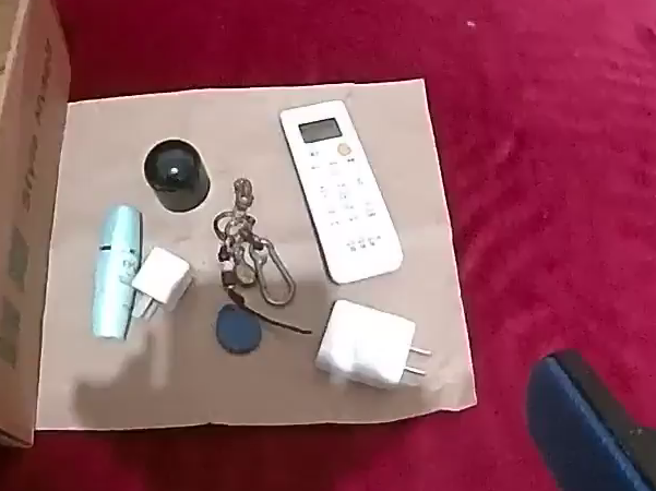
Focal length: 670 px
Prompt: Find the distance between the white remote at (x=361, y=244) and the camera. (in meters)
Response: The depth is 0.403 meters.

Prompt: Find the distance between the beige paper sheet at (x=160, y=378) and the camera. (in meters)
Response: The depth is 0.379 meters.

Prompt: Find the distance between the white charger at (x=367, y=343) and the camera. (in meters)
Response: The depth is 0.371 meters.

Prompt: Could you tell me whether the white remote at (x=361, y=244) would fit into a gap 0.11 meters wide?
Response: yep

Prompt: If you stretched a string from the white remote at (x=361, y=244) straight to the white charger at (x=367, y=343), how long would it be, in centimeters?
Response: Estimated: 6.2 centimeters.

